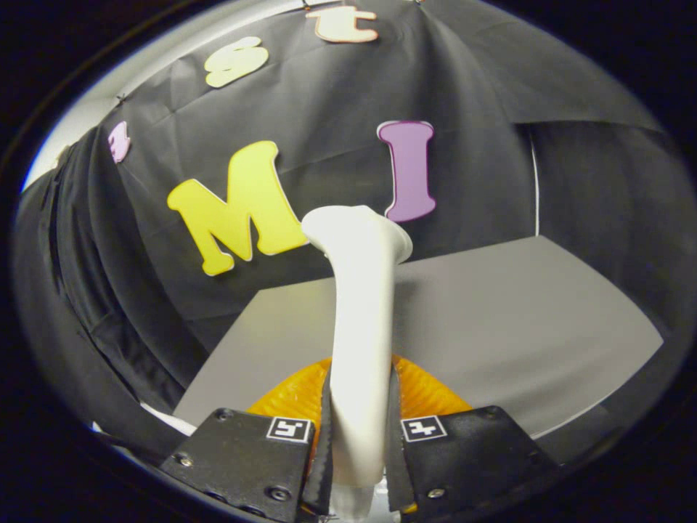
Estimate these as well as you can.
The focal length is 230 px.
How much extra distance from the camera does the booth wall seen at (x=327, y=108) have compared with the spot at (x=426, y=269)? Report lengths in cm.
Around 11.1 cm.
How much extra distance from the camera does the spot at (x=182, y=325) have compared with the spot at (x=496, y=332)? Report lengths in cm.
Around 52.5 cm.
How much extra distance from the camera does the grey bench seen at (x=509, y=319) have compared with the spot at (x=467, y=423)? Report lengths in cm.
Around 11.8 cm.
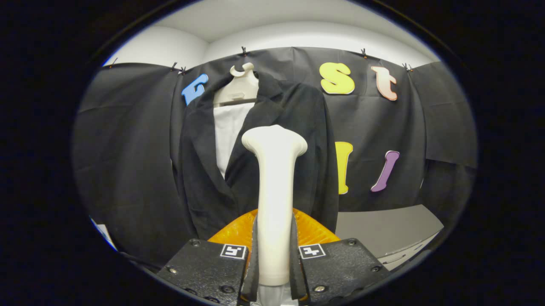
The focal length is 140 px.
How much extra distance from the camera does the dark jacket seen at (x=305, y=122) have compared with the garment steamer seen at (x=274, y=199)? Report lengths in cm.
Around 16.2 cm.
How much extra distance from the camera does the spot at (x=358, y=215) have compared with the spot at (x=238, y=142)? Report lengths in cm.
Around 14.5 cm.
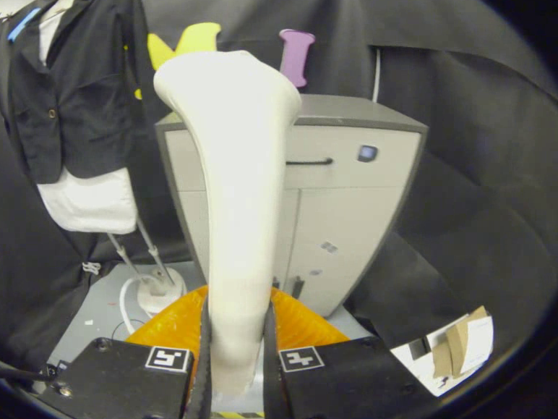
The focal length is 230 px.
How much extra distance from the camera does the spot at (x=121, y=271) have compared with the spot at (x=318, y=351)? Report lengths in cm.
Around 78.3 cm.
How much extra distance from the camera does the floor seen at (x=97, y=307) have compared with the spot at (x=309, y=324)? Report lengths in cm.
Around 53.3 cm.
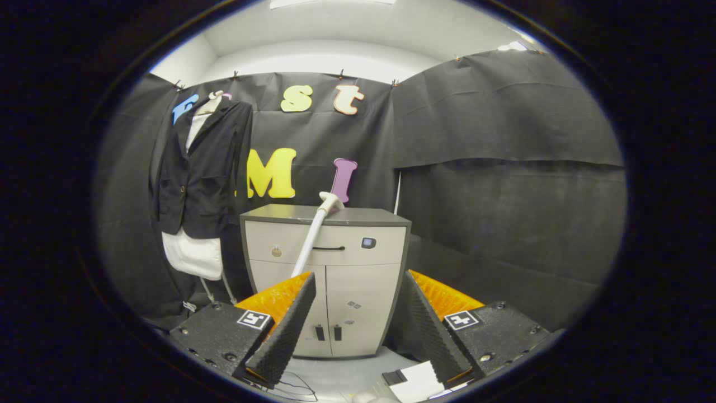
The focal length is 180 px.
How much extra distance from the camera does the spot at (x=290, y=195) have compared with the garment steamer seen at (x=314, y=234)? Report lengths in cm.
Around 50.8 cm.
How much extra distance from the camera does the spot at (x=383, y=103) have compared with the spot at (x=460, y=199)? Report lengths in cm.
Around 35.4 cm.
